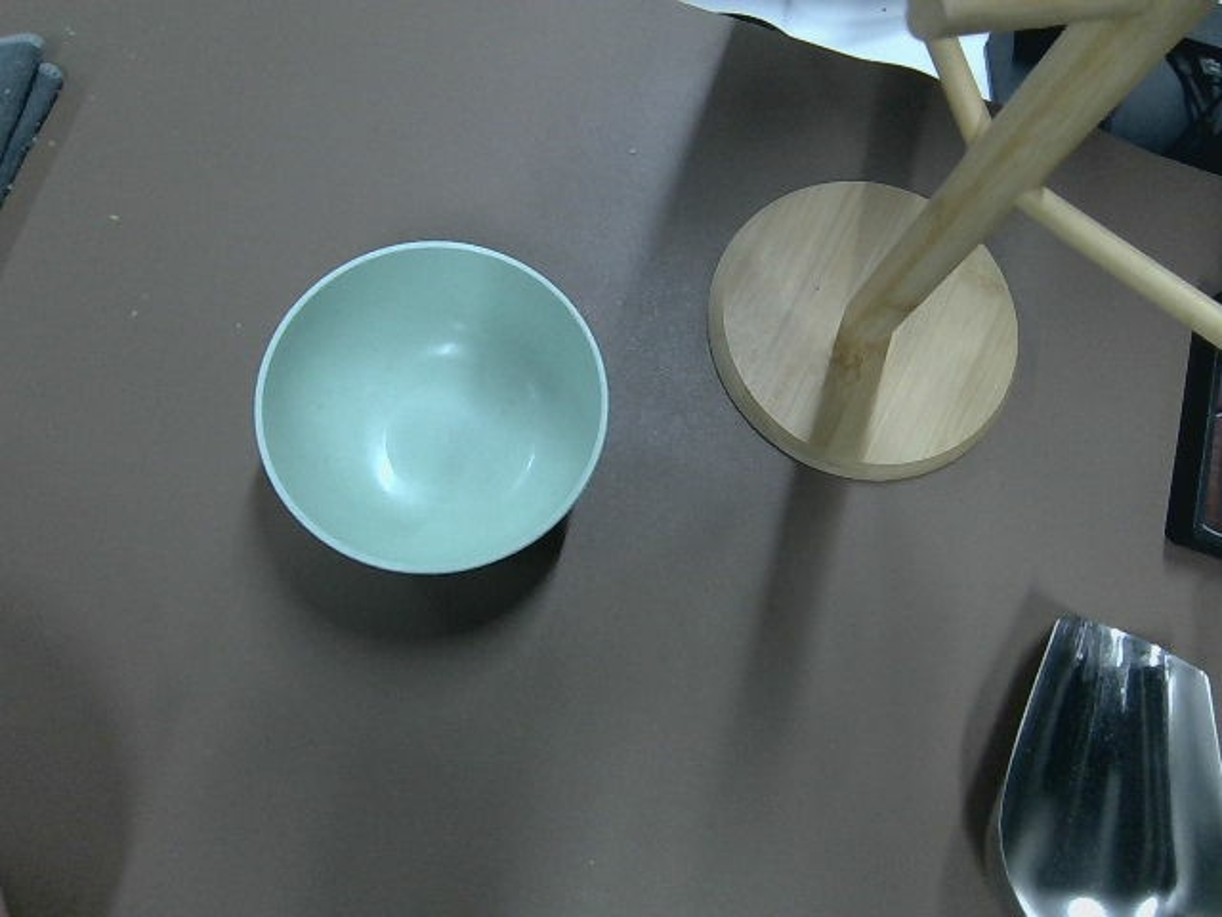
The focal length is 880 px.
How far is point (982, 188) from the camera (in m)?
0.291
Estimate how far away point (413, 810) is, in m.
0.352
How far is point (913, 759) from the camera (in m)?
0.375
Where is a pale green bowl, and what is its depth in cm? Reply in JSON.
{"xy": [430, 392], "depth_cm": 38.9}
